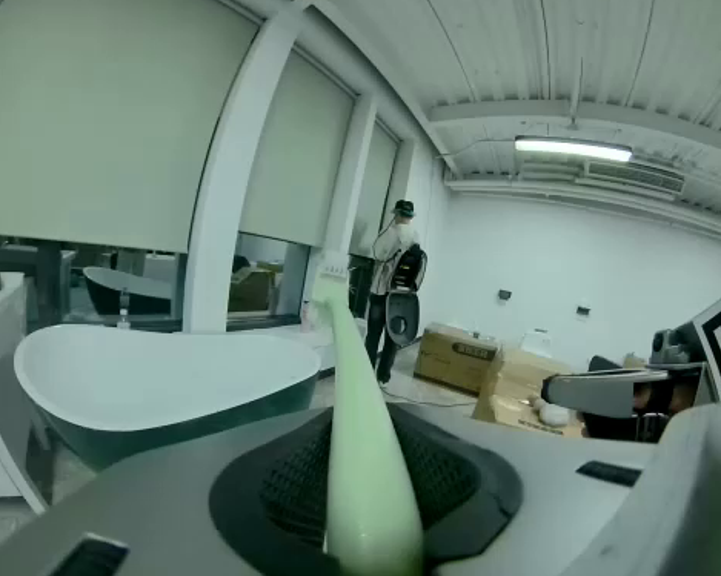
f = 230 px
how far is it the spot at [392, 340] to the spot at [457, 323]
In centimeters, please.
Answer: 183.6 cm.
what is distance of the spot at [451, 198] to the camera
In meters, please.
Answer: 3.496 m.
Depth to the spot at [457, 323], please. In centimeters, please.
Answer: 342.2 cm.
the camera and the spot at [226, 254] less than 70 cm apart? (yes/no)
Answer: No.
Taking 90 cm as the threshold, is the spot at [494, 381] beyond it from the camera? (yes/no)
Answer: Yes.
